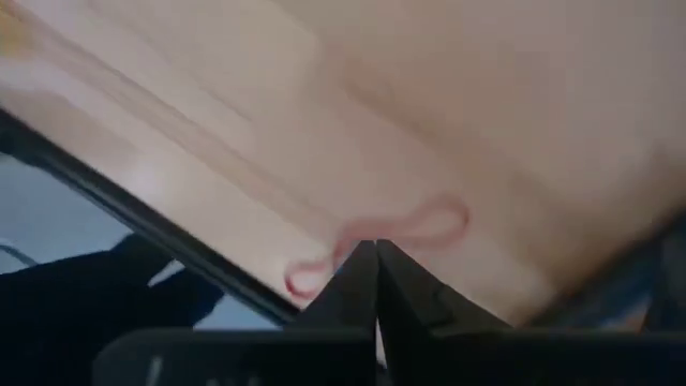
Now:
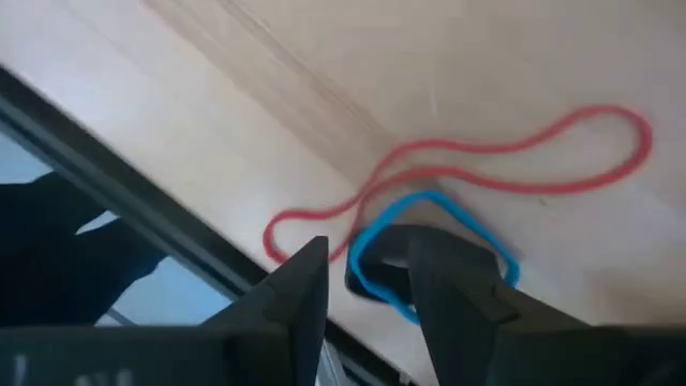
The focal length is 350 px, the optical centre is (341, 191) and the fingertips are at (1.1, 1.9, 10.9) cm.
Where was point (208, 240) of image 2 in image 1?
[250, 283]
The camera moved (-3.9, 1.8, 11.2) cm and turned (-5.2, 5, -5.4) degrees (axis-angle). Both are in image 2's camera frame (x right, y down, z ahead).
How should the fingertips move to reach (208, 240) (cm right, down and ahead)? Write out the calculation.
Same point in image 1: (250, 283)
Lens distortion: small
Without the rotation = (250, 283) rotated by (5.2, -5, 5.4) degrees = (212, 241)
Disparity in x = 212 − 208 = 4 px, too small to triangulate
Depth by eye ≈ 17.2 cm
Right of the camera = (x − centre x) × depth ÷ focal length = (208 − 341) × 17.2 ÷ 350 = -6.5 cm
Down from the camera = (y − centre y) × depth ÷ focal length = (240 − 191) × 17.2 ÷ 350 = 2.4 cm
From the fingertips = (right, down, depth) − fingertips = (-6.5, 2.4, 17.2) − (1.1, 1.9, 10.9) = (-7.6, 0.5, 6.3) cm
If I closed now, would that point be between the fingertips? no
